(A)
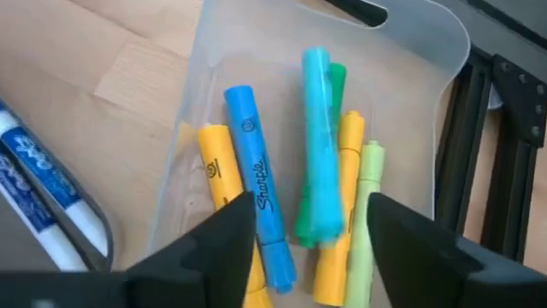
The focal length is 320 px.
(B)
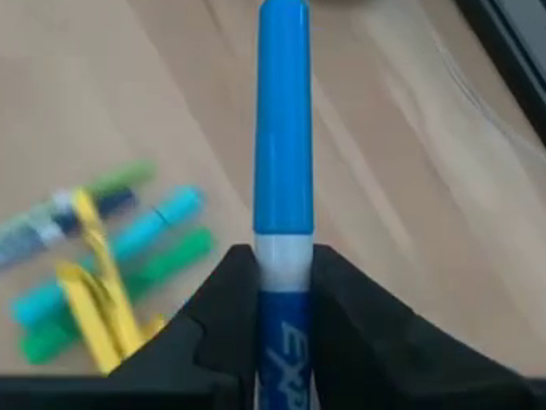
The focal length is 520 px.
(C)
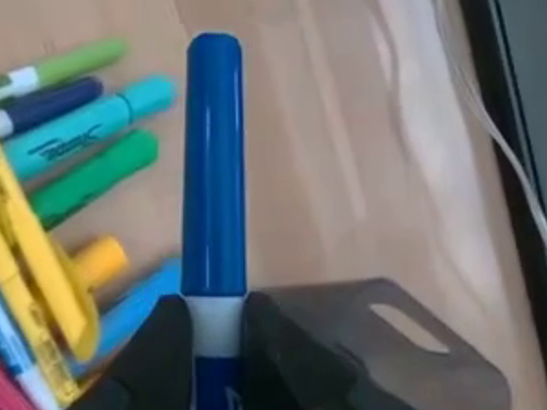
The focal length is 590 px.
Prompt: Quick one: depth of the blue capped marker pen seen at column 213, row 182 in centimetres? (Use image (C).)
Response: 10.5 centimetres

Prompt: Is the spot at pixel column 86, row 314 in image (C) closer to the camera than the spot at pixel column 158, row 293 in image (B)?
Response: yes

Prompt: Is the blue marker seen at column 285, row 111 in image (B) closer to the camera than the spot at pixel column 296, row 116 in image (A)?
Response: yes

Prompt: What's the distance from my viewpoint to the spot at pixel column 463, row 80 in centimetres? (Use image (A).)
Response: 25.5 centimetres

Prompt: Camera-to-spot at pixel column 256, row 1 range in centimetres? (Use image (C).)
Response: 33.5 centimetres

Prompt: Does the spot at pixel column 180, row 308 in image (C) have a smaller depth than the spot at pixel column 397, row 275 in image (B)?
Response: yes

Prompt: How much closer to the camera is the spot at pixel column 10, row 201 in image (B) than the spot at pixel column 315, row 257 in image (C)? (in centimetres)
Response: 6.9 centimetres

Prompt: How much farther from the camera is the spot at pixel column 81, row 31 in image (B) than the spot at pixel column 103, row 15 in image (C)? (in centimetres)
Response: 4.5 centimetres

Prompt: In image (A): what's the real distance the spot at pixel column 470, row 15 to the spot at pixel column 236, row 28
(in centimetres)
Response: 167.5 centimetres

